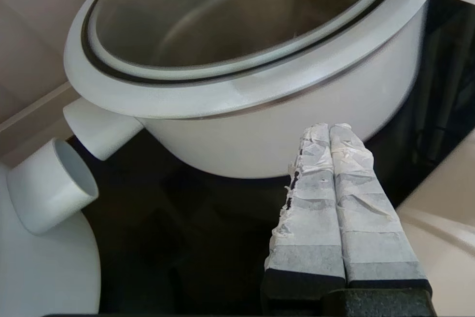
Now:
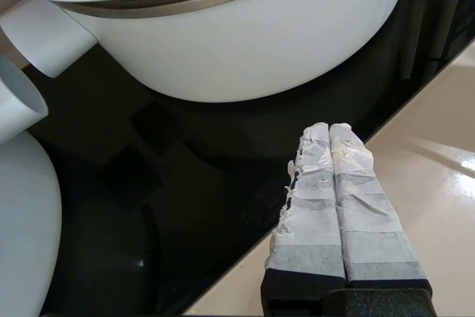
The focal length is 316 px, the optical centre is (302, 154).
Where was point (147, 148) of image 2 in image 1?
[181, 219]
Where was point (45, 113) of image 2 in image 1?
[96, 196]
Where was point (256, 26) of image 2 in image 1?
[287, 120]
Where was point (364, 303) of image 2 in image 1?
on the gripper
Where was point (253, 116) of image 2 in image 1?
[280, 190]
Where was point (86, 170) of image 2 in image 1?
[123, 240]
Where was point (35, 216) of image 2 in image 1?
[79, 288]
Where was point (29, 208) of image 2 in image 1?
[74, 281]
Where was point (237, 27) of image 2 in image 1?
[271, 123]
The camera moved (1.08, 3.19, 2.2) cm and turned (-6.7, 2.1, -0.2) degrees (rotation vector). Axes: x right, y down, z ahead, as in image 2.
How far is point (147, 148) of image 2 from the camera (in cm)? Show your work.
Match in image 1: (181, 219)
Lens distortion: small
Without the rotation = (181, 219) rotated by (6.7, -2.1, 0.2) degrees = (170, 181)
Shift in y = 181 − 148 = 33 px
Pixels from centre = 181 − 154 = 27 px
Depth = (focal length × move down − pixels from centre × move ahead) / shift = (316 × 3.19 − 27 × 2.2) / 33 = (1008.04 − 59.4) / 33 = 948.64 / 33 = 28.7 cm
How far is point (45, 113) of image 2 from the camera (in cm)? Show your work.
Match in image 1: (96, 196)
Lens distortion: small
Without the rotation = (96, 196) rotated by (6.7, -2.1, 0.2) degrees = (81, 159)
Shift in y = 159 − 113 = 46 px
Pixels from centre = 159 − 154 = 5 px
Depth = (focal length × move down − pixels from centre × move ahead) / shift = (316 × 3.19 − 5 × 2.2) / 46 = (1008.04 − 11) / 46 = 997.04 / 46 = 21.7 cm
